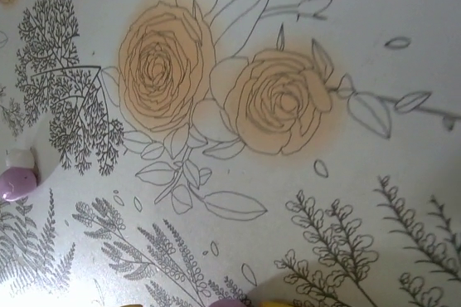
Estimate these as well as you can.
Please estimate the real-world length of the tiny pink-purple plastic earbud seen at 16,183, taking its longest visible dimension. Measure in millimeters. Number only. 23
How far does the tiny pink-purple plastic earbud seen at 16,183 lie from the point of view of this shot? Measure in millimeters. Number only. 148
